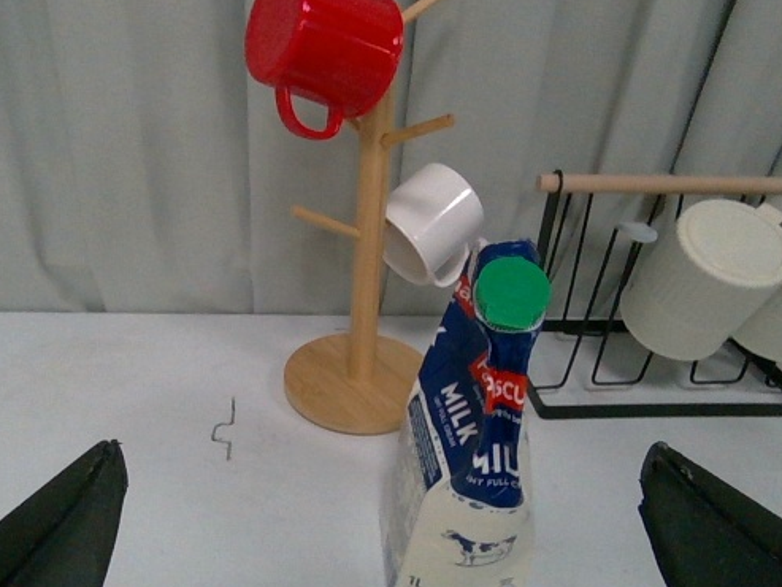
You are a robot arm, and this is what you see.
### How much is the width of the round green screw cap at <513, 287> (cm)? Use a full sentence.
The physical width of the round green screw cap at <513, 287> comes out to 3.0 cm.

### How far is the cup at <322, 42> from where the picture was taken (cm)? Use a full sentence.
The range from the camera to the cup at <322, 42> is 34.6 cm.

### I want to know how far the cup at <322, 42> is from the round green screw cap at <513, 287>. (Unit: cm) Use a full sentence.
A straight line from the cup at <322, 42> to the round green screw cap at <513, 287> would be 17.8 cm long.

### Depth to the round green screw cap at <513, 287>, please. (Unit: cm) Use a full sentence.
The round green screw cap at <513, 287> has a depth from the camera of 26.7 cm.

